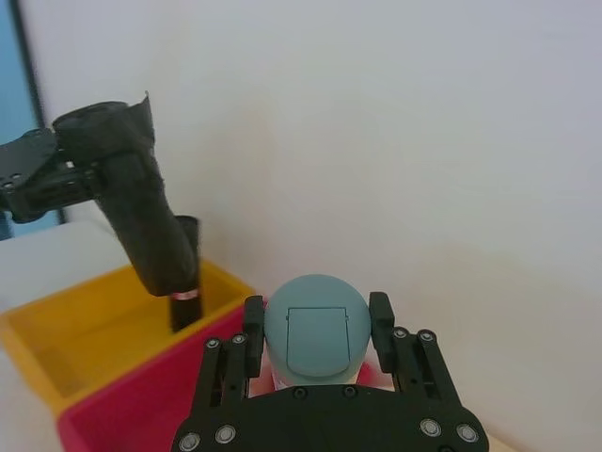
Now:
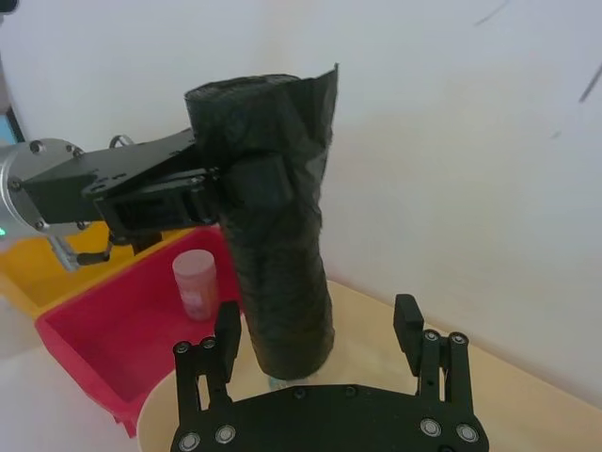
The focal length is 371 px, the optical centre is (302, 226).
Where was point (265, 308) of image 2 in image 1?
moved
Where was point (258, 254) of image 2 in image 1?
moved
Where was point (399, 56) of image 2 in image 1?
[561, 155]
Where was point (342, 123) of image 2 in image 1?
[462, 219]
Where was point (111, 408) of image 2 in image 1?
out of view
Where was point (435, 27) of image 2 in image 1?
out of view
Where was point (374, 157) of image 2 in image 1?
[501, 264]
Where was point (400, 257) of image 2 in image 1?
[515, 384]
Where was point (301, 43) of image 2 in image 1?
[422, 122]
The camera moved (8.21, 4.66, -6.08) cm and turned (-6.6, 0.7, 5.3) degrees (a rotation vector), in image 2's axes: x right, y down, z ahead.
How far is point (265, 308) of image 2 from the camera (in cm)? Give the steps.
In image 1: it moved, so can't triangulate
Estimated depth ≈ 17.6 cm
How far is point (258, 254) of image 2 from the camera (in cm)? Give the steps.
In image 1: it moved, so can't triangulate
Estimated depth ≈ 15.9 cm
